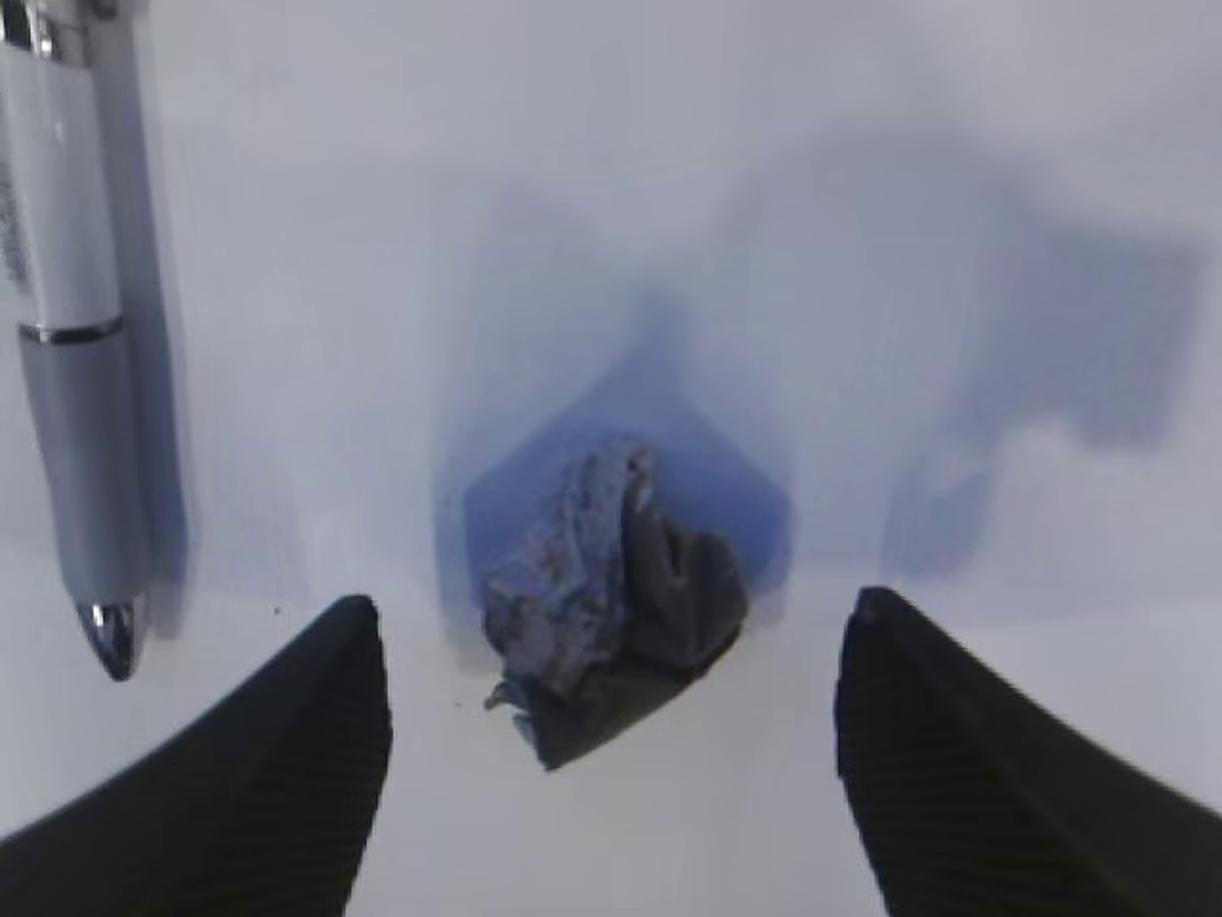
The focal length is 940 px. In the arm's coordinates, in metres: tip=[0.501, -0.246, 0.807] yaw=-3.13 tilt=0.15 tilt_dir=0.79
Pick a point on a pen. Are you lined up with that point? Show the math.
Pen: pixel (58, 237)
Going straight down, the gripper lands at: (605, 618)
Gap right in the image: about -0.064 m
Gap up in the image: about 0.046 m
Image right, in the arm's axes = (cos(yaw), sin(yaw)) = (cos(-3.13), sin(-3.13)) = (-1.000, -0.012)
Image up, in the arm's axes = (-sin(yaw), cos(yaw)) = (0.012, -1.000)
Move = gap right * image right + gap up * image up = -0.064 * (-1.000, -0.012) + 0.046 * (0.012, -1.000) = (0.065, -0.045) m
New position = tip + move = (0.501, -0.246) + (0.065, -0.045) = (0.566, -0.291) m
Length of the move = sqrt(0.065^2 + (-0.045)^2) = 0.079 m
Lined up (within 0.02 m)? 0.079 >= 0.02, so no
